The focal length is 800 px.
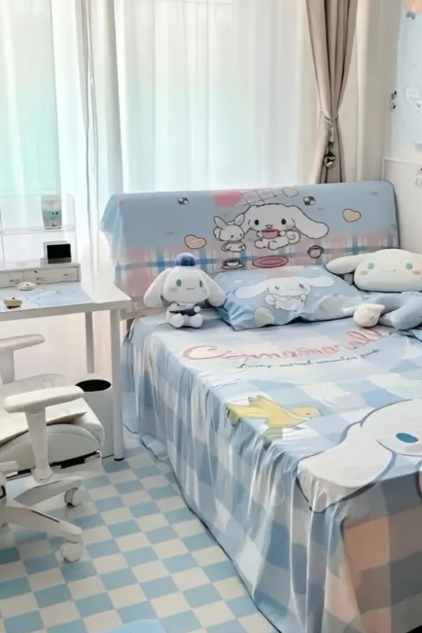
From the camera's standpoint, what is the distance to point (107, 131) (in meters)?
3.56

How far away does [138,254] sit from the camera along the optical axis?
3437 mm

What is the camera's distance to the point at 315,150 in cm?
395

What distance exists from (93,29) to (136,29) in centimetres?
19

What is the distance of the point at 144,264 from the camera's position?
136 inches

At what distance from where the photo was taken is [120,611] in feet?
7.41

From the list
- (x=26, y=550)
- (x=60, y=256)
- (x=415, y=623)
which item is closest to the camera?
(x=415, y=623)

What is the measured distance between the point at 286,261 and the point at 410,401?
1.33 m

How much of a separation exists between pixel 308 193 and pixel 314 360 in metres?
1.16

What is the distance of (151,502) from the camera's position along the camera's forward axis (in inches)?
111

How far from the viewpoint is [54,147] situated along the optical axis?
347 centimetres

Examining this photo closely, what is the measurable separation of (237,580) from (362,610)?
1.60ft

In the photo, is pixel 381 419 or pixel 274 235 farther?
pixel 274 235

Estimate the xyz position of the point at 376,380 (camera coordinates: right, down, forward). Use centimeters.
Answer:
(55, 21, 266)

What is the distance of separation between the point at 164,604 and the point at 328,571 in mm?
557

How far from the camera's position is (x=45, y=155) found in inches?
136

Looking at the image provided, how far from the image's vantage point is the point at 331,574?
1.95 meters

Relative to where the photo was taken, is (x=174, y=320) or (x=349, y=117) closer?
(x=174, y=320)

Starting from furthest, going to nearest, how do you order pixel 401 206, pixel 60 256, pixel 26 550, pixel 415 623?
pixel 401 206 > pixel 60 256 > pixel 26 550 > pixel 415 623

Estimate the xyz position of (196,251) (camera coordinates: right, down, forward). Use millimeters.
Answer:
(-61, -287, 3531)

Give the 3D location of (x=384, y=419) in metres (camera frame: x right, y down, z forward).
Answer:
(0.51, 0.30, 2.33)

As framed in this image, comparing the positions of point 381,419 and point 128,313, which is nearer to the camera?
point 381,419

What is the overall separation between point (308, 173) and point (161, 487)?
1834 millimetres
